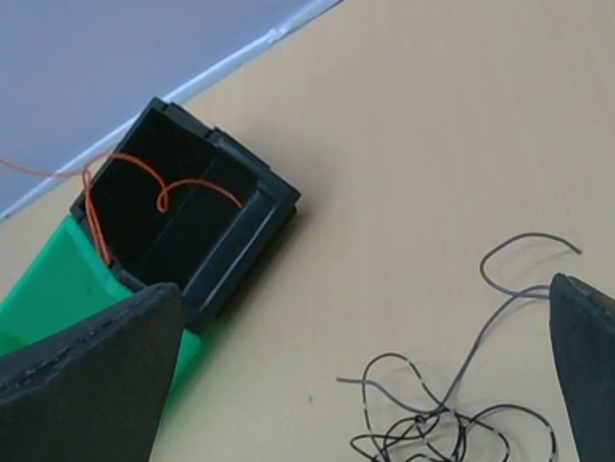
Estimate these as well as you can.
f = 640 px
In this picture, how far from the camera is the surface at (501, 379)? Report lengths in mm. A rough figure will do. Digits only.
309

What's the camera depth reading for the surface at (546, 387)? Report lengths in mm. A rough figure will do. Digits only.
292

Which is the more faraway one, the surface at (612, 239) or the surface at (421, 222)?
surface at (421, 222)

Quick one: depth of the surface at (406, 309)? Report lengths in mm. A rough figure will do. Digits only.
369

